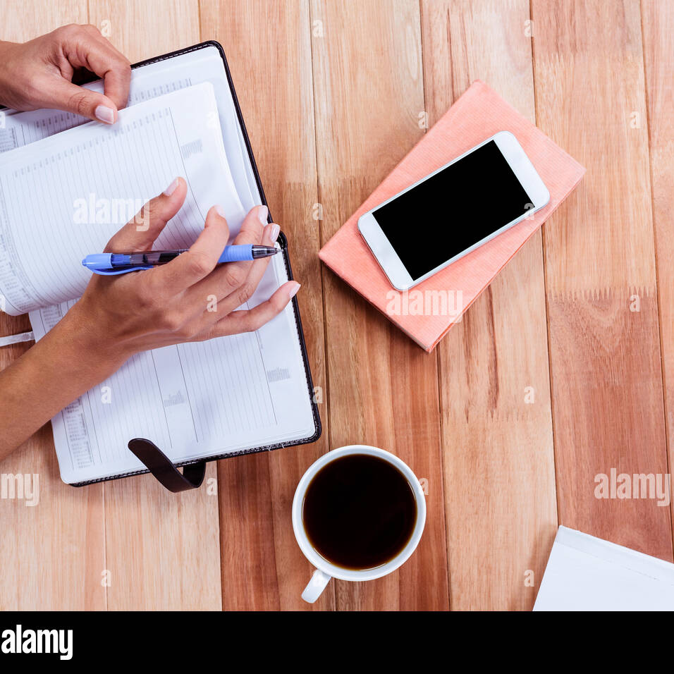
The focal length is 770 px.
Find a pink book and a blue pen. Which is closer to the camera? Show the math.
Pink book: at (475, 266), depth ≈ 58.4 cm
Blue pen: at (165, 256), depth ≈ 49.3 cm
Compare the depths: 49.3 < 58.4
Answer: blue pen
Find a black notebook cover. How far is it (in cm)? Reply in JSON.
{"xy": [288, 268], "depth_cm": 56.0}
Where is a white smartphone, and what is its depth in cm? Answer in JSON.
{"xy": [452, 210], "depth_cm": 58.0}
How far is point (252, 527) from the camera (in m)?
0.60
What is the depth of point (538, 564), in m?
0.60
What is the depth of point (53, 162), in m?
0.53
